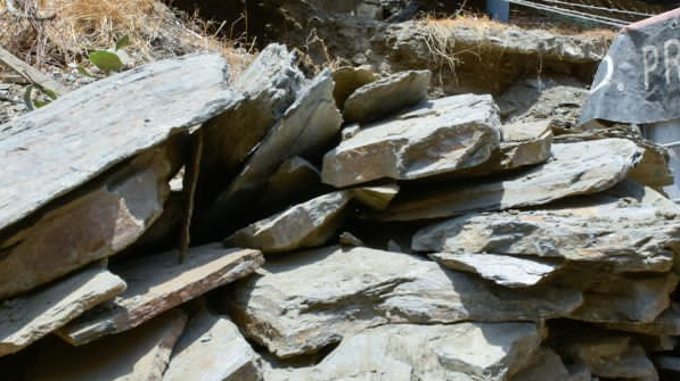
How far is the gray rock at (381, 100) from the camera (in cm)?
429.7
